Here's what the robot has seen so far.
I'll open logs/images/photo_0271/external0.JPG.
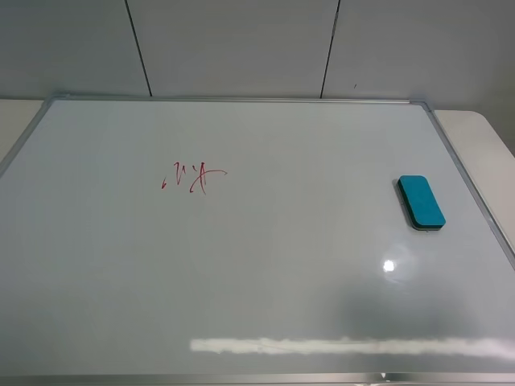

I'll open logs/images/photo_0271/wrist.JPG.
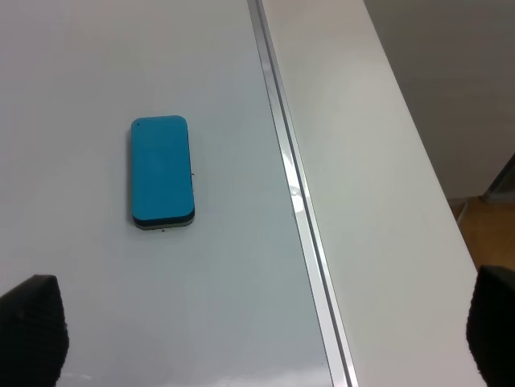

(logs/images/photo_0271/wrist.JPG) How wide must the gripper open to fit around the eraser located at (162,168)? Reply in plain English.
Roughly 5.1 cm.
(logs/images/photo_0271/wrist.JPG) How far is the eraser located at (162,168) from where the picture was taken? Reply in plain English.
It's 42.8 cm away.
